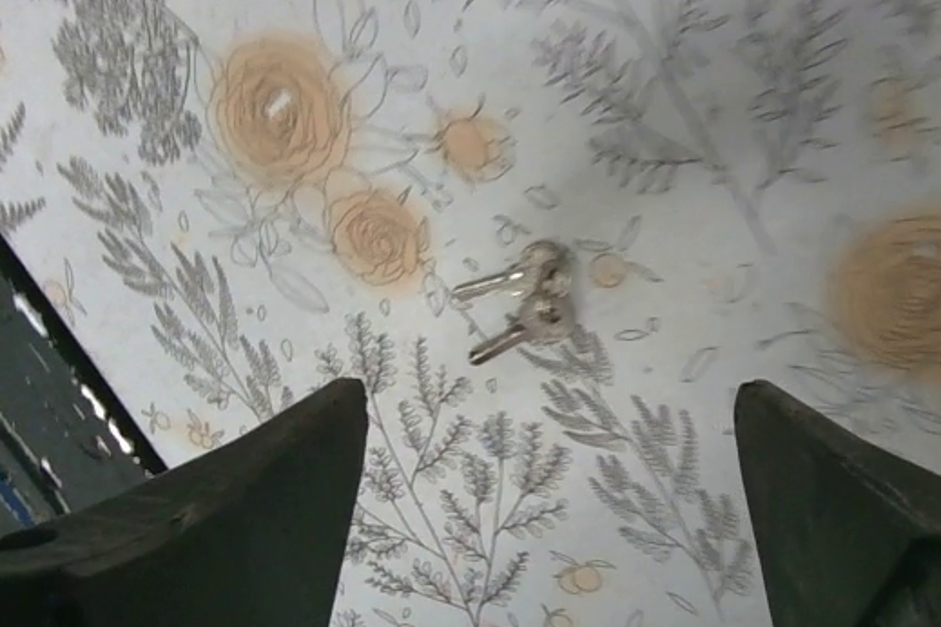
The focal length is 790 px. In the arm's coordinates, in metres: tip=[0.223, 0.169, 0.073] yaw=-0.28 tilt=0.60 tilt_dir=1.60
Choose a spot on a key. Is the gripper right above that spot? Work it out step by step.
Key: at (544, 321)
Spot straight below the gripper: (603, 297)
Offset right in the image: about -0.016 m
Offset up in the image: about -0.008 m
Image right, in the arm's axes = (cos(yaw), sin(yaw)) = (cos(-0.28), sin(-0.28)) = (0.961, -0.276)
Image up, in the arm's axes = (-sin(yaw), cos(yaw)) = (0.276, 0.961)
Move = offset right * image right + offset up * image up = -0.016 * (0.961, -0.276) + (-0.008) * (0.276, 0.961) = (-0.018, -0.003) m
Target = tip + move = (0.223, 0.169) + (-0.018, -0.003) = (0.205, 0.166) m
Length of the move = sqrt((-0.018)^2 + (-0.003)^2) = 0.018 m
Lined up (within 0.02 m)? 0.018 < 0.02, so yes
